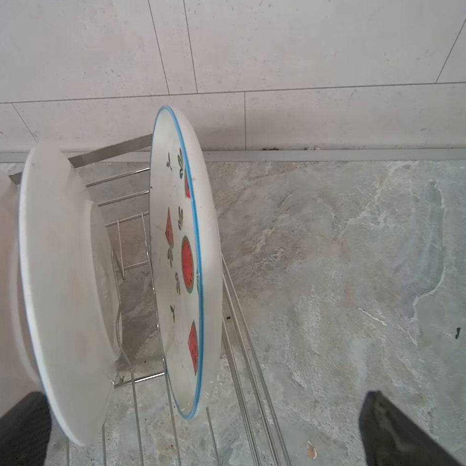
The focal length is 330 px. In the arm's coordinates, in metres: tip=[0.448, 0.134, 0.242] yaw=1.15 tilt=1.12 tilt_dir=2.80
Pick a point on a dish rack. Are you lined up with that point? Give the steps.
Dish rack: at (233, 439)
Going straight down, the gripper lands at: (235, 460)
Offset right in the image: about -0.001 m
Offset up in the image: about 0.014 m
Image right, in the arm's axes = (cos(yaw), sin(yaw)) = (cos(1.15), sin(1.15)) = (0.408, 0.913)
Image up, in the arm's axes = (-sin(yaw), cos(yaw)) = (-0.913, 0.408)
Move = offset right * image right + offset up * image up = -0.001 * (0.408, 0.913) + 0.014 * (-0.913, 0.408) = (-0.013, 0.005) m
Target = tip + move = (0.448, 0.134) + (-0.013, 0.005) = (0.435, 0.139) m
Length of the move = sqrt((-0.013)^2 + 0.005^2) = 0.014 m
Lined up (within 0.02 m)? 0.014 < 0.02, so yes
